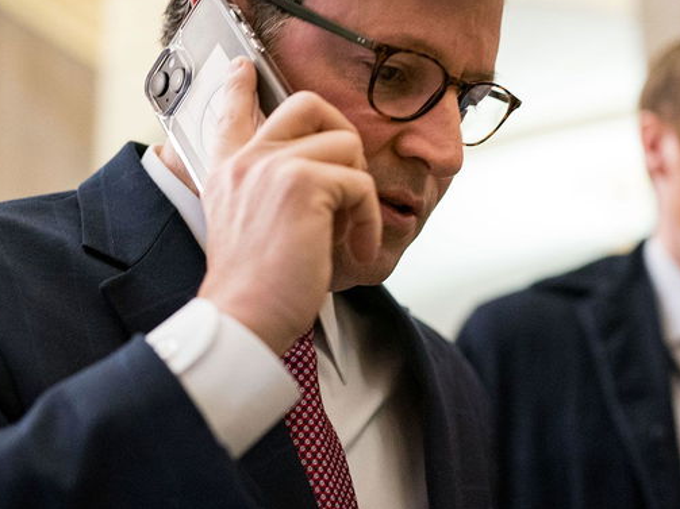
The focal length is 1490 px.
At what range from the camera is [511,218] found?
1200 centimetres

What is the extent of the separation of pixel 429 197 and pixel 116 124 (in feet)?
22.9

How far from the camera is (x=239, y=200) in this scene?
1294 millimetres

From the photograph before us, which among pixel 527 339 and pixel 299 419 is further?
pixel 527 339

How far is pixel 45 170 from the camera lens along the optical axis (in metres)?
7.87

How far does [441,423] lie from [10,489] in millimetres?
682

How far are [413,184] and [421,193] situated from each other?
0.05 ft

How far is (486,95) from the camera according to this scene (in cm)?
172

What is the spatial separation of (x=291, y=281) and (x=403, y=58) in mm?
425

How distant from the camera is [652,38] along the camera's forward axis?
553 centimetres

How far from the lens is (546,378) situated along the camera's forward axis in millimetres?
2788

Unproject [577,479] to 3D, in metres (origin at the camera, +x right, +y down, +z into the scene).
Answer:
(0.43, 0.41, 2.66)

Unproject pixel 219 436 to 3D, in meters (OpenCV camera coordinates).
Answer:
(-0.10, 0.15, 1.21)

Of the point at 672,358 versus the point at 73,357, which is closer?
the point at 73,357

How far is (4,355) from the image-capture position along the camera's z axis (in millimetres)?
1392

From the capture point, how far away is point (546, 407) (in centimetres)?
276

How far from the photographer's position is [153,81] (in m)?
1.65

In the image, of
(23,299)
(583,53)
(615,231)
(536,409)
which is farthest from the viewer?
(615,231)

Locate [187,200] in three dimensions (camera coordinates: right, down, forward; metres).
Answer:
(-0.16, -0.06, 1.62)

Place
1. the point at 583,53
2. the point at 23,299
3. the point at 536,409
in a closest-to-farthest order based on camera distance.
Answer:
the point at 23,299 < the point at 536,409 < the point at 583,53

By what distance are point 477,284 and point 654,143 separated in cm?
1001

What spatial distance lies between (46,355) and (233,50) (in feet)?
1.23

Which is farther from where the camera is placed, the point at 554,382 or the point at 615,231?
the point at 615,231
